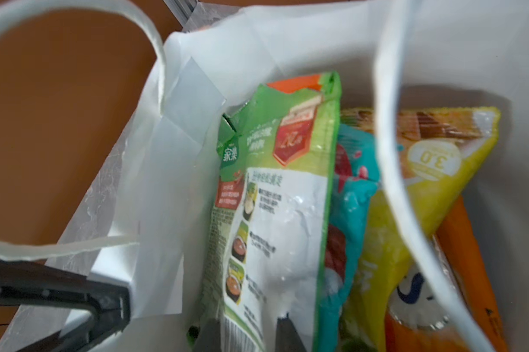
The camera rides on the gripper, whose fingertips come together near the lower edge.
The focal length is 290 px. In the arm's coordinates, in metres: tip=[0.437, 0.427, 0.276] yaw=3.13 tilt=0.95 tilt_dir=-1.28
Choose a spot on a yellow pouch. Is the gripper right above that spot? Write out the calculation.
Yellow pouch: at (448, 140)
Going straight down, the gripper lands at: (260, 333)
Offset right in the image ≈ 0.078 m
Offset up in the image ≈ 0.069 m
Image right, in the arm's axes = (cos(yaw), sin(yaw)) = (cos(3.13), sin(3.13)) = (-1.000, 0.012)
Image up, in the arm's axes = (-sin(yaw), cos(yaw)) = (-0.012, -1.000)
Move = offset right · image right + offset up · image up = 0.078 · (-1.000, 0.012) + 0.069 · (-0.012, -1.000) = (-0.079, -0.068) m
Goal = tip + move = (0.437, 0.427) + (-0.079, -0.068) = (0.358, 0.359) m
Length of the move = √((-0.079)² + (-0.068)²) = 0.104 m
Lined up (within 0.02 m)? 0.104 ≥ 0.02, so no
